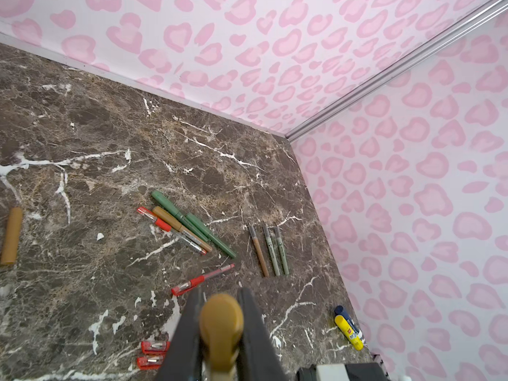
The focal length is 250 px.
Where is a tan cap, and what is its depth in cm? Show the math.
Position in the image: (221, 322)
Edges: (200, 333), (241, 333)
Size in the image = 241 − 200 = 41 px
True size ≈ 1.2 cm
Distance = focal length × true size ÷ size in the image = 250 × 1.2 ÷ 41 = 7.3 cm
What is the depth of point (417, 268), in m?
0.715
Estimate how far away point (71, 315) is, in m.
0.293
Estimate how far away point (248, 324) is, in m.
0.073
